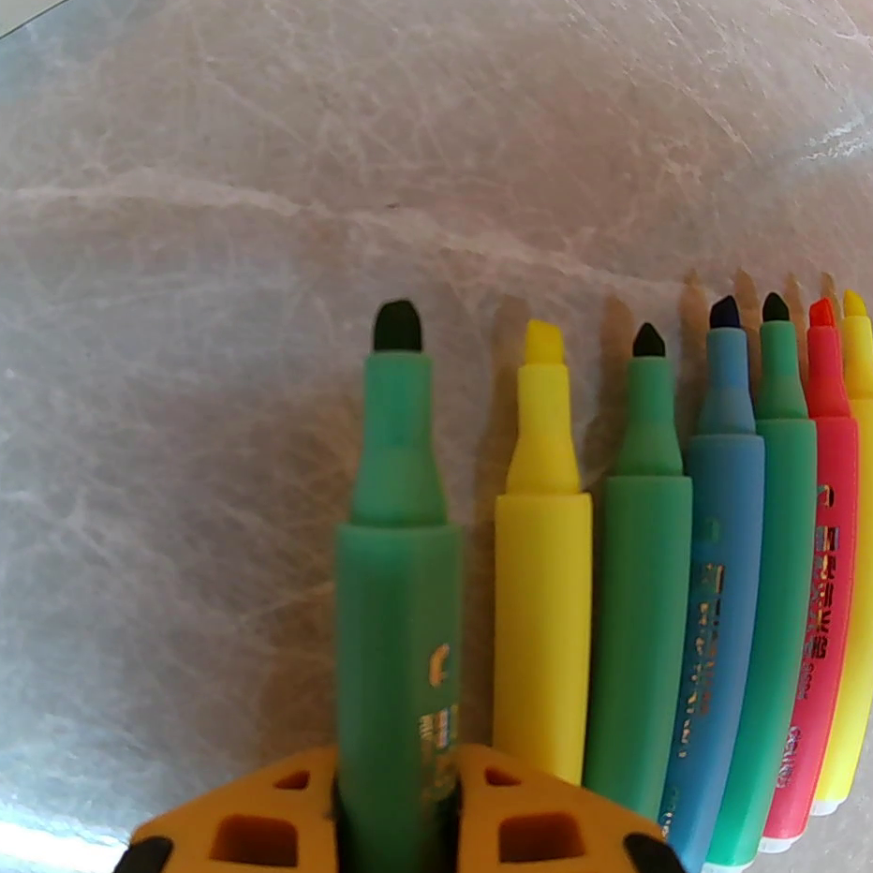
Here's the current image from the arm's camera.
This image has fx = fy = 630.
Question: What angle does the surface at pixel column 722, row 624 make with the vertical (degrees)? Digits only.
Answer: 72

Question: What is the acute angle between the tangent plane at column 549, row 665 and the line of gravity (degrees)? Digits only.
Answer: 77

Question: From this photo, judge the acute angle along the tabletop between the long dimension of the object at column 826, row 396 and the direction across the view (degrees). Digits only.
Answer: 89

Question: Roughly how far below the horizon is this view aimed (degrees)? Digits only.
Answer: 75

